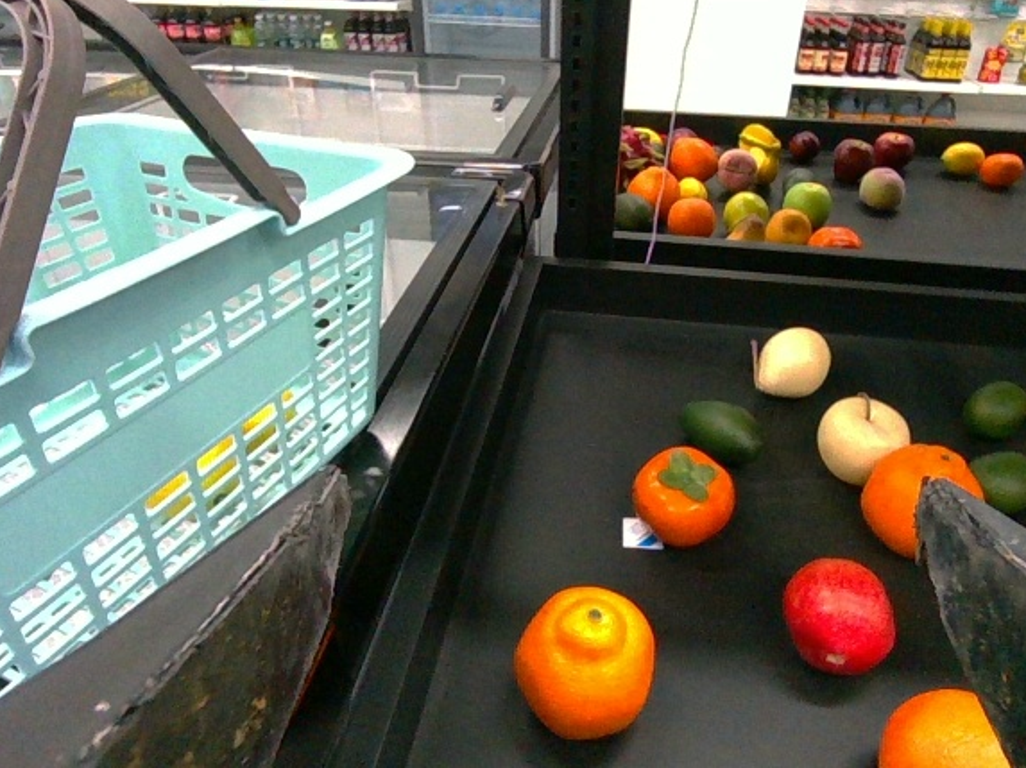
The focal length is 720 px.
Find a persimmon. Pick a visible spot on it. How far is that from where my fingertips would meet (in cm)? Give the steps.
Where the fingertips would meet: at (630, 496), depth ≈ 10.2 cm
Persimmon: at (683, 496), depth ≈ 59.9 cm
Forward = object depth − fingertip depth = 59.9 − 10.2 = 49.7 cm
Right of the fingertips ≈ 8.8 cm
Down from the fingertips ≈ 10.5 cm
Straight-line distance = √(forward² + right² + down²) = √(49.7² + 8.8² + 10.5²) = 51.6 cm
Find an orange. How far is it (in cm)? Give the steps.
Pixel: (584, 659)
Edge pixels: (514, 663), (654, 663)
Apparent span = 654 − 514 = 140 px
Real span ≈ 9.2 cm
Depth = focal length × real span ÷ apparent span = 720 × 9.2 ÷ 140 = 47.3 cm
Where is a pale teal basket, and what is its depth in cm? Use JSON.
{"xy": [176, 323], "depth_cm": 29.3}
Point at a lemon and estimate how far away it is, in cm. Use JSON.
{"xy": [964, 158], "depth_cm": 152.2}
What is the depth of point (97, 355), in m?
0.262
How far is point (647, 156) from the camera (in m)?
1.358
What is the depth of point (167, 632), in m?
0.067
